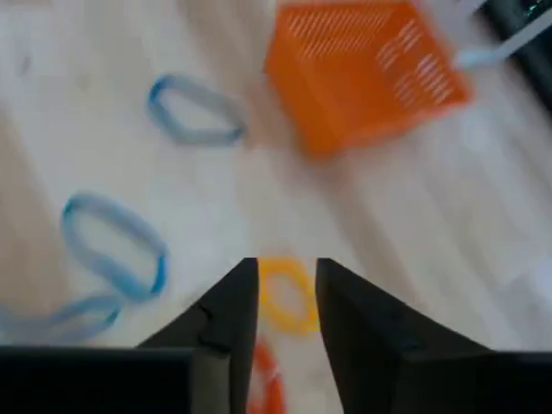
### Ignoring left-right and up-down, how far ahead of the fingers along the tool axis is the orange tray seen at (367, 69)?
28.4 centimeters

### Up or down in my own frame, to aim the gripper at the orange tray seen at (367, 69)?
up

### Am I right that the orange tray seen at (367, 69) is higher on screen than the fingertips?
yes

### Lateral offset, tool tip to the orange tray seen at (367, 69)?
9.8 centimeters to the right

